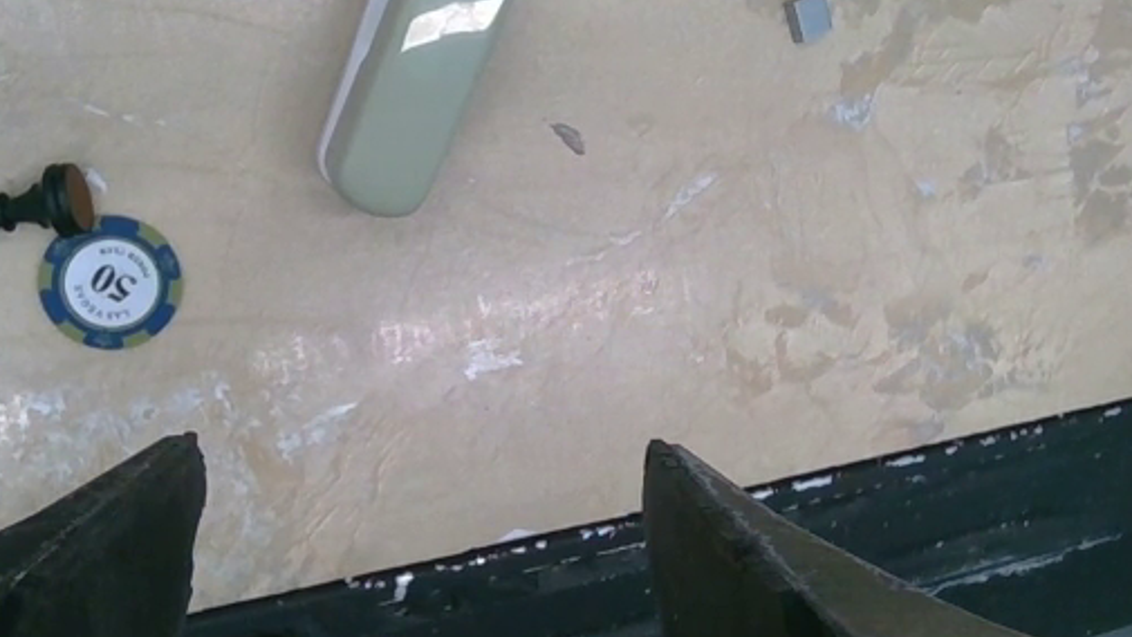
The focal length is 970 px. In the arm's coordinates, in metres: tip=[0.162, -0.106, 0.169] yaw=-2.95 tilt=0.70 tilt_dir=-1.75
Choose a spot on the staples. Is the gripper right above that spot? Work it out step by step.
Staples: pixel (808, 16)
Where the gripper would land: (286, 281)
Gap right in the image ≈ 0.179 m
Gap up in the image ≈ 0.088 m
Image right, in the arm's axes = (cos(yaw), sin(yaw)) = (cos(-2.95), sin(-2.95)) = (-0.982, -0.190)
Image up, in the arm's axes = (-sin(yaw), cos(yaw)) = (0.190, -0.982)
Move = gap right × image right + gap up × image up = 0.179 × (-0.982, -0.190) + 0.088 × (0.190, -0.982) = (-0.159, -0.120) m
Target = tip + move = (0.162, -0.106) + (-0.159, -0.120) = (0.003, -0.226) m
Distance to move = √((-0.159)² + (-0.120)²) = 0.199 m
Lined up (within 0.02 m)? 0.199 ≥ 0.02, so no
